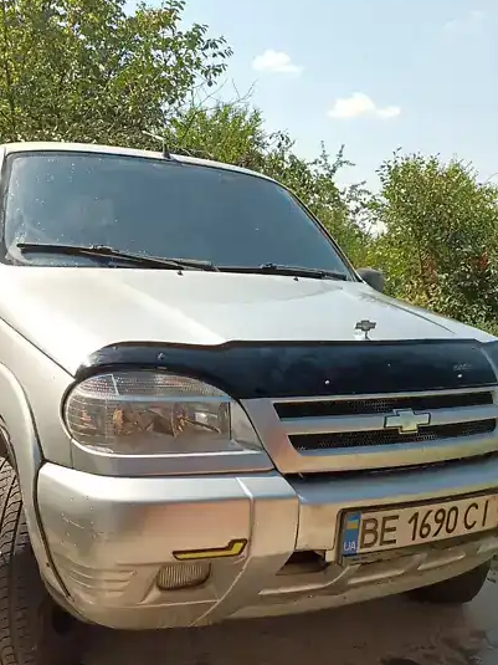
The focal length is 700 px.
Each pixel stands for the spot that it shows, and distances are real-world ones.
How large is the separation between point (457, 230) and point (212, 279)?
23.7 ft

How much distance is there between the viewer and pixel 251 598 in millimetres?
1582

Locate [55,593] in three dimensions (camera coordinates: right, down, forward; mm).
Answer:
(-468, 630, 1660)

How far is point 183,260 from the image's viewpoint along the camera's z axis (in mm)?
2482

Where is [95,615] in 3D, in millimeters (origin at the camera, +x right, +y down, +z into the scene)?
(-346, 636, 1541)

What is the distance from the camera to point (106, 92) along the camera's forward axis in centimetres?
833

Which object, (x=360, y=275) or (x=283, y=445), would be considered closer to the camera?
(x=283, y=445)

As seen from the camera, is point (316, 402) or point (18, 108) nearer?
point (316, 402)

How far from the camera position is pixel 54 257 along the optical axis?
7.63 ft

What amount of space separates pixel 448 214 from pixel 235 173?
6.23 metres

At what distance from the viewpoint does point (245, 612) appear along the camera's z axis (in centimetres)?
163

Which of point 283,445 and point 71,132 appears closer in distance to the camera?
point 283,445

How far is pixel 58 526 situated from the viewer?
1.49 metres

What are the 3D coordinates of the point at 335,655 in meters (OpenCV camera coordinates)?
(0.30, 1.11, 2.34)

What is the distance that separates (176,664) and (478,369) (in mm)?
1335

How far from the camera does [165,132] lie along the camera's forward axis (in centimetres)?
947

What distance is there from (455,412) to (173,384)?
77 cm

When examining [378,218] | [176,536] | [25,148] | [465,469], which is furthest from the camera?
[378,218]

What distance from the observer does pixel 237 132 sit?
10.4 m

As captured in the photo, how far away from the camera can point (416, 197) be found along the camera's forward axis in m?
8.98

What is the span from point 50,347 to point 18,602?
694mm

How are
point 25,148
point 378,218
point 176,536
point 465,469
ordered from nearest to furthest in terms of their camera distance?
point 176,536 → point 465,469 → point 25,148 → point 378,218

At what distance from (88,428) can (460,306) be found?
312 inches
